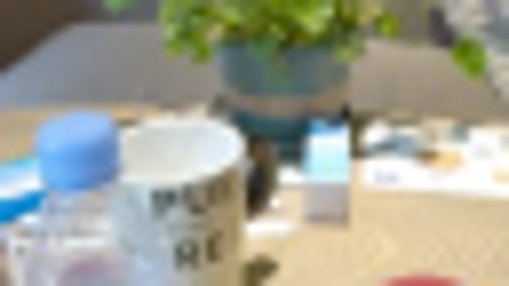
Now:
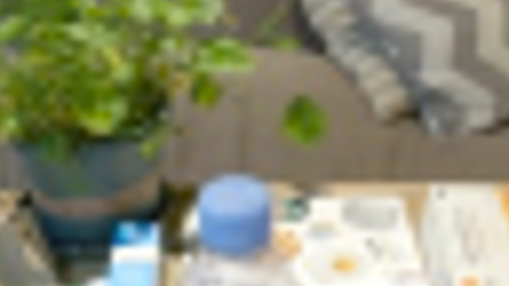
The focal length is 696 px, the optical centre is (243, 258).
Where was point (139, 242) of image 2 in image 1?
[332, 134]
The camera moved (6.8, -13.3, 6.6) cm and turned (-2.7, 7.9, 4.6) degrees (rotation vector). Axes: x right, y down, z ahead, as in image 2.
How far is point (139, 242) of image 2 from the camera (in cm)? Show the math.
In image 1: (332, 134)
Lens distortion: small
Corrected for the turn = (332, 134) rotated by (2.7, -7.9, -4.6) degrees = (224, 98)
Parallax in y = 98 - 242 = -144 px
Pixels from centre = 98 - 258 = -160 px
Depth = (focal length × move down - pixels from centre × move ahead) / parallax = (696 × (-13.3) - (-160) × 6.6) / (-144) = (-9256.8 - (-1056)) / (-144) = -8200.8 / (-144) = 56.9 cm
